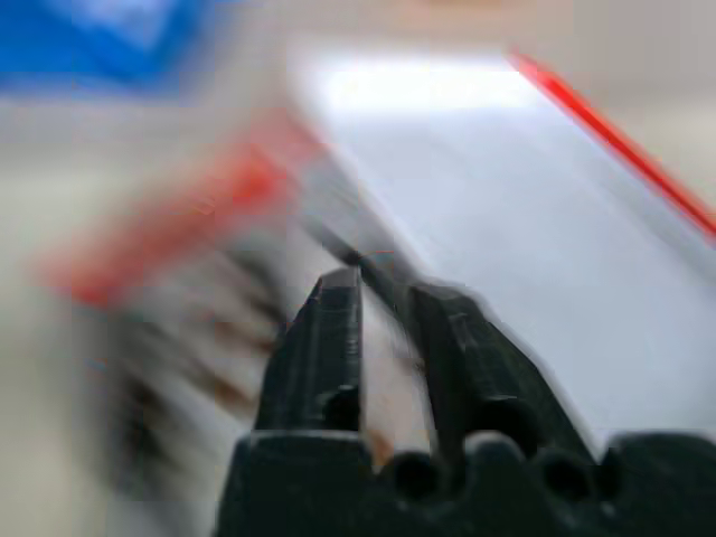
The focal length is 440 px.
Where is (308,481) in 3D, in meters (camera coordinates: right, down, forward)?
(-0.006, 0.026, 0.054)

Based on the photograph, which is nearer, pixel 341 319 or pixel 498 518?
pixel 498 518

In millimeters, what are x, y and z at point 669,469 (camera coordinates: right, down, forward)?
(40, 26, 56)

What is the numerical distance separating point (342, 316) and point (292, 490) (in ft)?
0.100

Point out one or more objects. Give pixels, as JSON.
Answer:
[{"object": "lid", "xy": [470, 190]}]

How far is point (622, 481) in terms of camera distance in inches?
2.16

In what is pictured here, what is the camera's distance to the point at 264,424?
0.217ft

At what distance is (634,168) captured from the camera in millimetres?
225

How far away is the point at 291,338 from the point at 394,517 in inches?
1.24

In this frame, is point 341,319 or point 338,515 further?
point 341,319

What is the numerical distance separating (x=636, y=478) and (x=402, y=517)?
30mm

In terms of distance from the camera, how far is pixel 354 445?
6.0cm

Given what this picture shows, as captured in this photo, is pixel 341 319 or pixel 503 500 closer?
pixel 503 500

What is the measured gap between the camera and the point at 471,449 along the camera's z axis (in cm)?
6.1

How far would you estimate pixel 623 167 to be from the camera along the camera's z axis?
0.228 meters

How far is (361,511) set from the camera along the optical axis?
51mm

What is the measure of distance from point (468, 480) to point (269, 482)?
0.025 meters

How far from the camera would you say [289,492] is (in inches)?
2.07
